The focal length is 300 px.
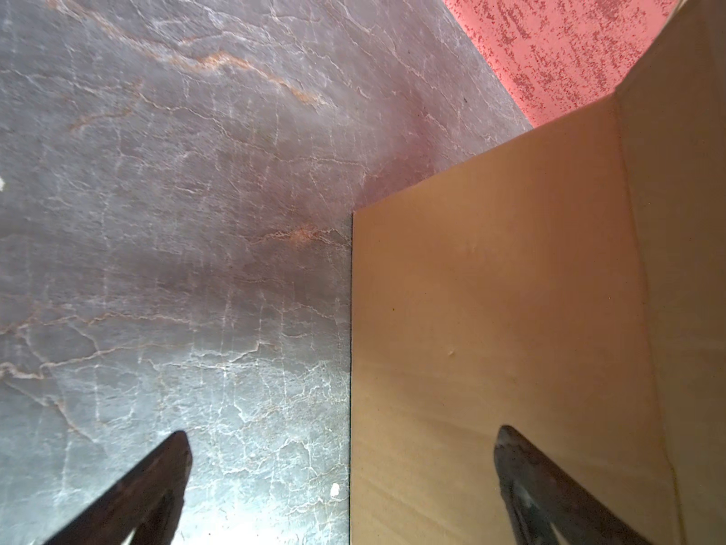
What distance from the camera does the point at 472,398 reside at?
150 mm

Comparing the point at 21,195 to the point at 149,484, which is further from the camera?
the point at 21,195

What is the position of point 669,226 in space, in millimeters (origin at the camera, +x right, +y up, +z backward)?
(94, 13, -101)

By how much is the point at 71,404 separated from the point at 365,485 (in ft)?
0.545

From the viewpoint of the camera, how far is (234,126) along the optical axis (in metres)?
0.189

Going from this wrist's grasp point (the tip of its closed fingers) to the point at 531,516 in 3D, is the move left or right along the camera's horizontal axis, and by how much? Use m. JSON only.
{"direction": "right", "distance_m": 0.052}

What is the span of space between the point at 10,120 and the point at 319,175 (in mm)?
160

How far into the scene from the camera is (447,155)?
1.125ft

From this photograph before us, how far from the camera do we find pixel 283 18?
0.222 m

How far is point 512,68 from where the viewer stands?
18.61 inches

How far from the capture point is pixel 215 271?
6.73 inches

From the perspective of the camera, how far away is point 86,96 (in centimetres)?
14.1

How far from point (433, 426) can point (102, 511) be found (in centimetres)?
14.1

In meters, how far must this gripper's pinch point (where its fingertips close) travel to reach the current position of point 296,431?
0.113

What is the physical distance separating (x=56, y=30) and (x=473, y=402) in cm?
25.9

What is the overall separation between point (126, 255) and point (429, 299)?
0.159 meters

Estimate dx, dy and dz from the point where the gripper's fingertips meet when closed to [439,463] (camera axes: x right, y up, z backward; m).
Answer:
(0.046, -0.041, -0.067)

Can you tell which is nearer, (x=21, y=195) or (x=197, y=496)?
(x=21, y=195)

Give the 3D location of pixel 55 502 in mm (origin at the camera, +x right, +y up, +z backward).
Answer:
(-128, -89, -119)

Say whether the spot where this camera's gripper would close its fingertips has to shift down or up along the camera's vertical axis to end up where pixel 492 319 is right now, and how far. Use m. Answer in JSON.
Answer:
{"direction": "up", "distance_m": 0.030}

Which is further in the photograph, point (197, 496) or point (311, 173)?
point (311, 173)

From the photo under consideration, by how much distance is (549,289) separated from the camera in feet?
0.425

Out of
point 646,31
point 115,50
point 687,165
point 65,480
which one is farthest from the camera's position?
point 646,31

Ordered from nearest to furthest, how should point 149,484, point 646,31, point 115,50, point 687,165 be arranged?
point 149,484, point 687,165, point 115,50, point 646,31

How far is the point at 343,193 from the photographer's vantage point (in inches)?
9.46

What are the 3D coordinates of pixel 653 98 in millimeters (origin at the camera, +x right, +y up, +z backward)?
(93, 52, -105)

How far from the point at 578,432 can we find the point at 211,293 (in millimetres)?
177
